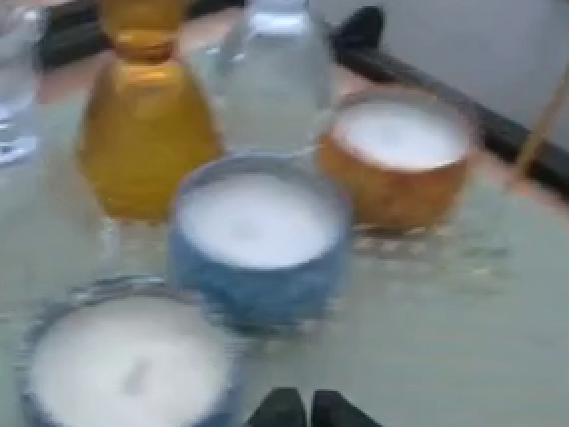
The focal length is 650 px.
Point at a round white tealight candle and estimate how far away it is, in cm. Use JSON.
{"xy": [397, 133], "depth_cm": 25.4}
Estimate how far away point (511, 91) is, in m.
2.288
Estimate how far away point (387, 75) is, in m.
0.616
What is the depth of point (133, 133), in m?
0.248
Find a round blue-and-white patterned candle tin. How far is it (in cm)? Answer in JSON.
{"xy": [259, 231], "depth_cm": 22.2}
